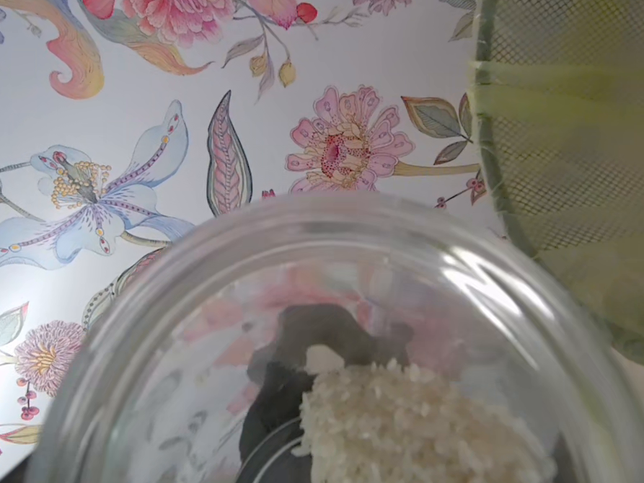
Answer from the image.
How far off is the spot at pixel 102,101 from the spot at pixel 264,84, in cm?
16.9cm.
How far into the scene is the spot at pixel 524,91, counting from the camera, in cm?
26.6cm.
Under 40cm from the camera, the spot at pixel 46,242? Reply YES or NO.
NO.
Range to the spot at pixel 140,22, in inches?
18.4in.
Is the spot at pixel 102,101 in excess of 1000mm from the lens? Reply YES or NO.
NO.
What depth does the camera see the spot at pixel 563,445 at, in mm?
103mm.
